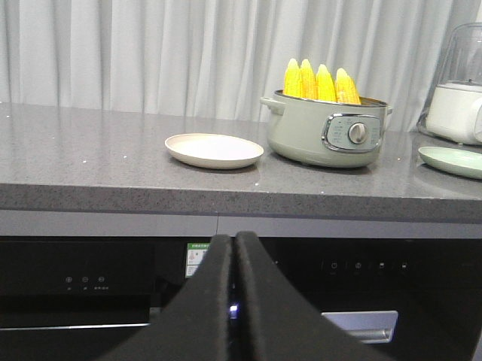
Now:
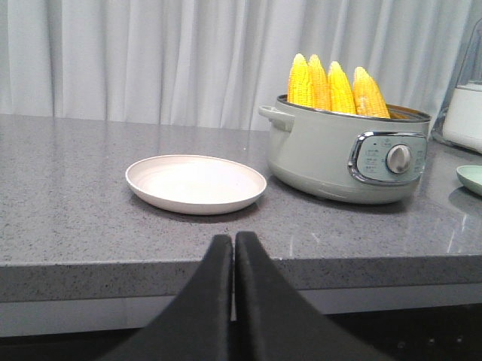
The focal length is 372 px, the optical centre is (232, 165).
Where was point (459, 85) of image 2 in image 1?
[439, 84]
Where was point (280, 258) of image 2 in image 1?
[267, 192]
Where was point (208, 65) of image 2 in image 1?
[225, 68]
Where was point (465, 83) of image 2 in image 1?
[444, 83]
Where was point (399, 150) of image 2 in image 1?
[357, 126]
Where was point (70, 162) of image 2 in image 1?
[123, 138]
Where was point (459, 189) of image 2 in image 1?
[422, 165]
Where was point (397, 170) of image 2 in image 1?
[356, 141]
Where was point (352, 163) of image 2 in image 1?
[324, 137]
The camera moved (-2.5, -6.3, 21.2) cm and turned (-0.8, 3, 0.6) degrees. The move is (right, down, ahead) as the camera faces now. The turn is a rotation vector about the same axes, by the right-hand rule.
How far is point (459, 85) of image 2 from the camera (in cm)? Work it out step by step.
In image 1: (439, 84)
Lens distortion: small
Without the rotation = (439, 84) rotated by (0.8, -3, -0.6) degrees = (414, 79)
Parallax in x = 414 - 459 = -45 px
Pixels from centre = 414 - 232 = 182 px
Depth = (focal length · move right - pixels from centre · move ahead) / parallax = (372 · (-2.5) - 182 · 21.2) / (-45) = (-930 - 3858.4) / (-45) = -4788.4 / (-45) = 106.4 cm
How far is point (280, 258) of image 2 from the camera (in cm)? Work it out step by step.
In image 1: (267, 192)
Lens distortion: small
Without the rotation = (267, 192) rotated by (0.8, -3, -0.6) degrees = (248, 186)
Parallax in y = 186 - 258 = -72 px
Pixels from centre = 186 - 165 = 21 px
Depth = (focal length · move down - pixels from centre · move ahead) / parallax = (372 · (-6.3) - 21 · 21.2) / (-72) = (-2343.6 - 445.2) / (-72) = -2788.8 / (-72) = 38.7 cm
